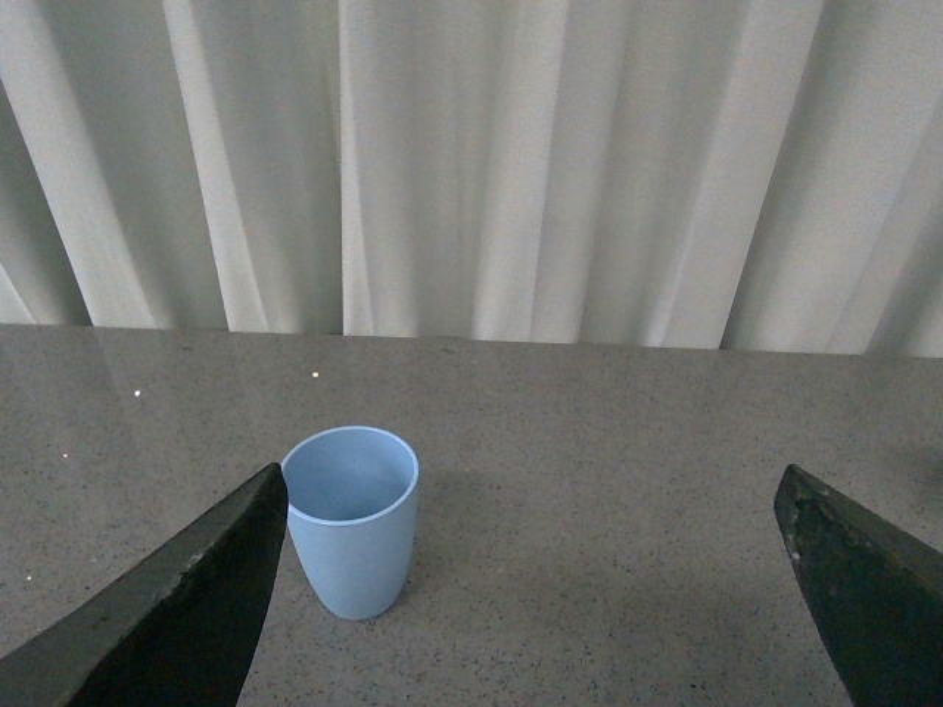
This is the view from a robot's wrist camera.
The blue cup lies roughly 30.8cm from the fingertips.
